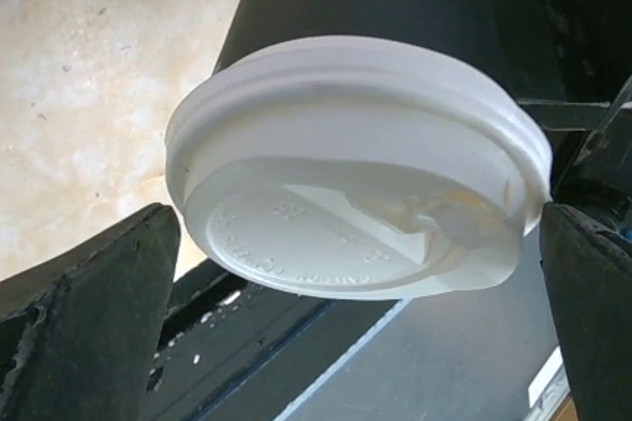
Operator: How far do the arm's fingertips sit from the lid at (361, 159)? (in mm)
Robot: 29
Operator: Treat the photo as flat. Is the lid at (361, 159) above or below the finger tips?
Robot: above
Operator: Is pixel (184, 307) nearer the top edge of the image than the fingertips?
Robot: no
